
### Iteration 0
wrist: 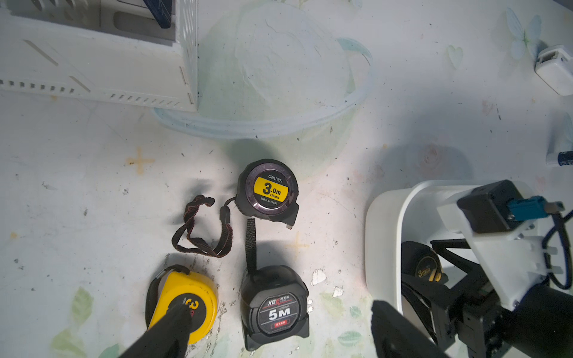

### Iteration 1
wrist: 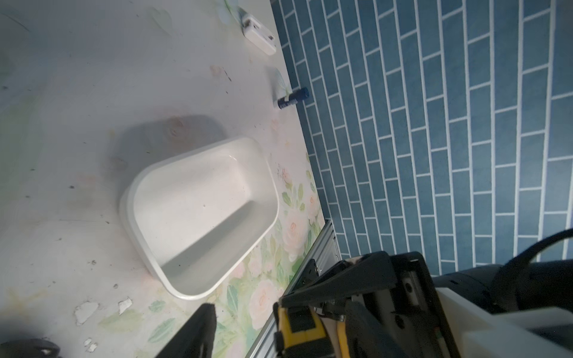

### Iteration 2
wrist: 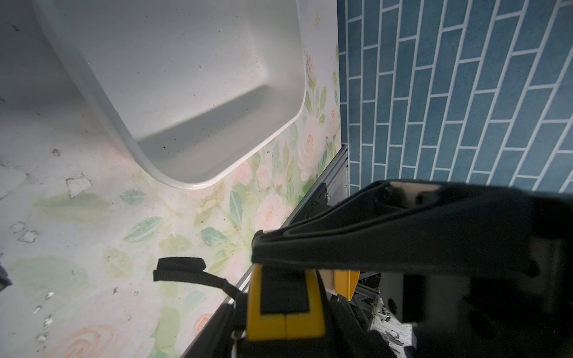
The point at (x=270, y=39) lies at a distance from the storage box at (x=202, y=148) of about 16 centimetres.
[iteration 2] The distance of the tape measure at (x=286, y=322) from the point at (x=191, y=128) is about 21 centimetres.
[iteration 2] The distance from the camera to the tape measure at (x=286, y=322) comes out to 7 centimetres.
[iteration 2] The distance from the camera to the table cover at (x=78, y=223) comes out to 16 centimetres.
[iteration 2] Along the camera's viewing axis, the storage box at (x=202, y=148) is 22 centimetres out.
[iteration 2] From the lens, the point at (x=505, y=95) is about 44 centimetres away.
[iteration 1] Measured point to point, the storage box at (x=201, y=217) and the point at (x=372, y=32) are 60 centimetres apart.
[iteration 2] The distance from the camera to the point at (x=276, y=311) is 8 centimetres.
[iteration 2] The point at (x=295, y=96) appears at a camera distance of 28 centimetres.
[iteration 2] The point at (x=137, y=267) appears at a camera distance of 20 centimetres.
